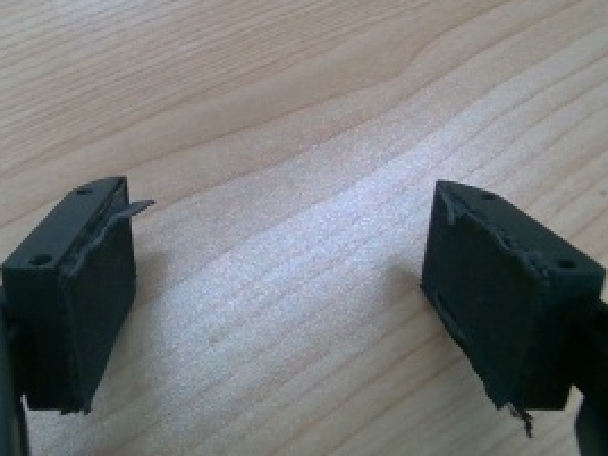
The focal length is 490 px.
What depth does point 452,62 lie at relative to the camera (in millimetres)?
142

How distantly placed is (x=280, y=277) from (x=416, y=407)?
3.7 cm

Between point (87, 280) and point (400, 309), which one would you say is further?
point (400, 309)

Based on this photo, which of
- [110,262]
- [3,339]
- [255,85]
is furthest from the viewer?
[255,85]

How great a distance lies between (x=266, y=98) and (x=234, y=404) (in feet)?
0.25

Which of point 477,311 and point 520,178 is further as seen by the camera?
point 520,178

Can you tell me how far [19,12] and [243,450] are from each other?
0.13 m

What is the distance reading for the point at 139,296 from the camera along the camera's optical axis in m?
0.10

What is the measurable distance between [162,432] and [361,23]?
0.393 ft

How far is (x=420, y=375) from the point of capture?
0.10 meters

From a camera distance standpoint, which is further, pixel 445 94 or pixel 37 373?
pixel 445 94

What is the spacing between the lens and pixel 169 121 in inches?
4.75

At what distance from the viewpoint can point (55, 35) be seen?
0.422 feet

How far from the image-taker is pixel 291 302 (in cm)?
10.4

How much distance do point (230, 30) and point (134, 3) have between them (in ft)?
0.10

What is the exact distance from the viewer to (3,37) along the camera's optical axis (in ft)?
0.41

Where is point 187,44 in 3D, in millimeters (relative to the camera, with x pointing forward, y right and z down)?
(133, -32, -51)

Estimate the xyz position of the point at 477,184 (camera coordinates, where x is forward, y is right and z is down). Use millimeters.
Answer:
(124, 42, -10)

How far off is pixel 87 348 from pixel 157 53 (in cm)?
9.0

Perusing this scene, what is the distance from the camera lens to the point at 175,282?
10.3cm

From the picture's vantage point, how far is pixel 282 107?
0.13m

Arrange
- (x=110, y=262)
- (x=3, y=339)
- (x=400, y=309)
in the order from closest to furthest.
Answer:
(x=3, y=339) → (x=110, y=262) → (x=400, y=309)

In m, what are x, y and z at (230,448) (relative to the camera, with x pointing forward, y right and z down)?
(0.090, -0.014, 0.041)
